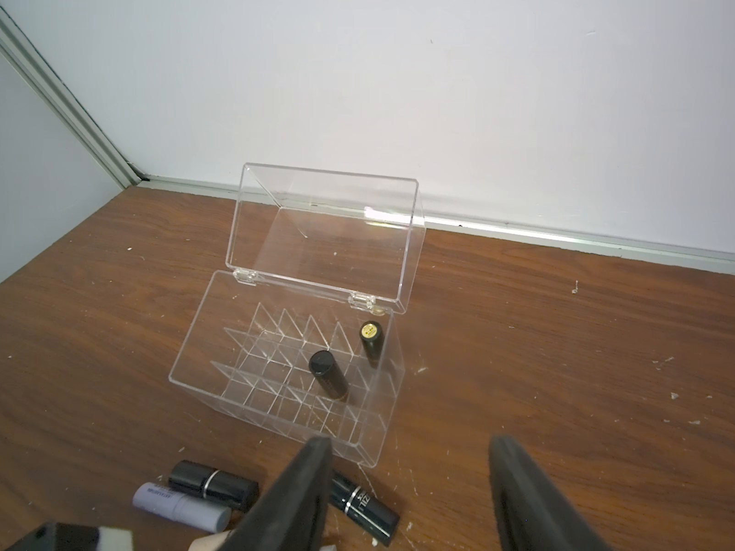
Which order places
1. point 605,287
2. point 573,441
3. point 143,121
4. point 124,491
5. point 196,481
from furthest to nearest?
point 143,121, point 605,287, point 124,491, point 196,481, point 573,441

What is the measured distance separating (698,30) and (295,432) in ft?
1.485

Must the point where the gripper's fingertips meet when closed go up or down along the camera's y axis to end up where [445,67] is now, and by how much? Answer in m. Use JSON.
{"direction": "up", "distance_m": 0.250}

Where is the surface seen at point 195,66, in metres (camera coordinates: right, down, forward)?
(-0.227, -0.261, 0.434)

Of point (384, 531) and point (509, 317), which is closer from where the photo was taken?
point (384, 531)

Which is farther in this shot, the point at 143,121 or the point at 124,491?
the point at 143,121

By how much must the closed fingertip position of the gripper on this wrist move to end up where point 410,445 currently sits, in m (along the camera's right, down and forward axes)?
(0.030, 0.092, 0.180)

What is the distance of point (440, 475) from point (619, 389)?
0.608 ft

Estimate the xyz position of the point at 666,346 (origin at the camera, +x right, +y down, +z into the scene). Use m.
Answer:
(0.304, 0.068, 0.286)

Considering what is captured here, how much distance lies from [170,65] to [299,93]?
198 millimetres

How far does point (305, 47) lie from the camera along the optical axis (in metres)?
0.355

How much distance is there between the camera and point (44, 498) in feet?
1.029

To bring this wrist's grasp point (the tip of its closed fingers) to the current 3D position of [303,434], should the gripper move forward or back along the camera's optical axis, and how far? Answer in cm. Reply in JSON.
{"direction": "forward", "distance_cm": 18.5}

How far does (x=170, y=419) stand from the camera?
340 mm

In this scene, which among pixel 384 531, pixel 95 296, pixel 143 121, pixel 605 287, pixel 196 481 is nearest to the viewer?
pixel 384 531

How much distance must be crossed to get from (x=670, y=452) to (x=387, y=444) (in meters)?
0.238

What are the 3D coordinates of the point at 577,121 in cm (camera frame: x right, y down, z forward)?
(21.3, -14.6, 29.4)

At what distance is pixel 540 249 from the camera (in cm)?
39.0

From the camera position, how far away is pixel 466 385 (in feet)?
0.979

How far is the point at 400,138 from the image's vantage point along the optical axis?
1.277ft

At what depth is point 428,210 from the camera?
1.514 feet

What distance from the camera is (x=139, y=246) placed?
549mm

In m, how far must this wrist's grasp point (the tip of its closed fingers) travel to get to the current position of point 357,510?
0.188

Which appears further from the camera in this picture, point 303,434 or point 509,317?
point 509,317

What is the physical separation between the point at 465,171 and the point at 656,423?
0.310 meters

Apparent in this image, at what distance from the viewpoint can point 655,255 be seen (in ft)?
1.137

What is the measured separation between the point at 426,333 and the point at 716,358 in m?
0.284
